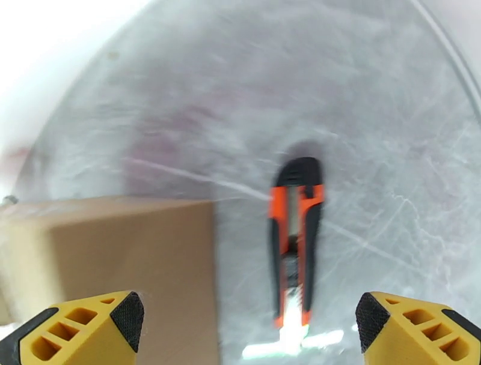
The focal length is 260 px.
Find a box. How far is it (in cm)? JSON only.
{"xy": [71, 250], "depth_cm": 9.6}
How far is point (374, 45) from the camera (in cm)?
16.9
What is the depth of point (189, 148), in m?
0.237
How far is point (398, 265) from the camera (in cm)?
16.8
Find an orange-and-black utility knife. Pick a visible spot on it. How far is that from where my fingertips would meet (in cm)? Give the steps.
Where the fingertips would meet: pixel (253, 309), depth ≈ 9.0 cm
Orange-and-black utility knife: pixel (297, 189), depth ≈ 18.4 cm
Forward = object depth − fingertip depth = 18.4 − 9.0 = 9.4 cm
Right of the fingertips ≈ 3.4 cm
Down from the fingertips ≈ -4.5 cm
Total distance = √(forward² + right² + down²) = √(9.4² + 3.4² + (-4.5)²) = 11.0 cm
